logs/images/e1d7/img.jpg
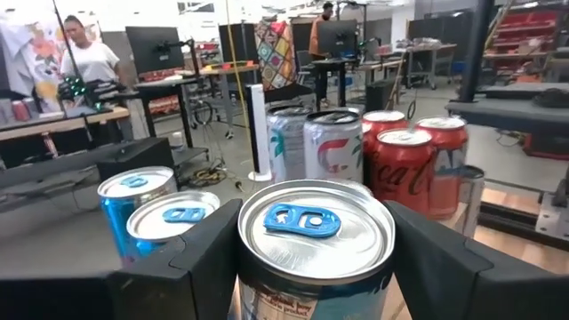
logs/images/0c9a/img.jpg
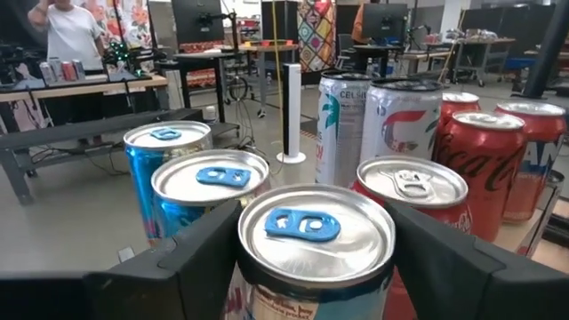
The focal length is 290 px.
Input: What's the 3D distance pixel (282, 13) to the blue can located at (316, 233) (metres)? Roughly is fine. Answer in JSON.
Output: {"value_m": 5.3}
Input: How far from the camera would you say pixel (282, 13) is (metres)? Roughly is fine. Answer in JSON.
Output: {"value_m": 4.8}
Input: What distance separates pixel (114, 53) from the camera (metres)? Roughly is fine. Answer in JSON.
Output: {"value_m": 2.5}
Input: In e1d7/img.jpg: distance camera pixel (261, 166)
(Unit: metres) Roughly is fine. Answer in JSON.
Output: {"value_m": 2.8}
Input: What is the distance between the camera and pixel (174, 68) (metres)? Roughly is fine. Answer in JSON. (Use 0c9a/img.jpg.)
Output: {"value_m": 2.9}
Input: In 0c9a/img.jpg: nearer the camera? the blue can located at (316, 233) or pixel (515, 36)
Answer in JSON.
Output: {"value": "blue can located at (316, 233)"}
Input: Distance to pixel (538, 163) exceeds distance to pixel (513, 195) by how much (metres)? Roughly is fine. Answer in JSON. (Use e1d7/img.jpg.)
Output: {"value_m": 2.0}
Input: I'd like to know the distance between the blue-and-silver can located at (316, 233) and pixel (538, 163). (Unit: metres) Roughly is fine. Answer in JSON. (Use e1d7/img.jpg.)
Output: {"value_m": 3.6}
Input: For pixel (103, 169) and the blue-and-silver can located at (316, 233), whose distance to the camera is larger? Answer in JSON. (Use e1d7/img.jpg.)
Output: {"value": "pixel (103, 169)"}
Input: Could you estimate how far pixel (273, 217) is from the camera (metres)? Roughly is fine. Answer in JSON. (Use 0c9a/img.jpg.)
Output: {"value_m": 0.1}
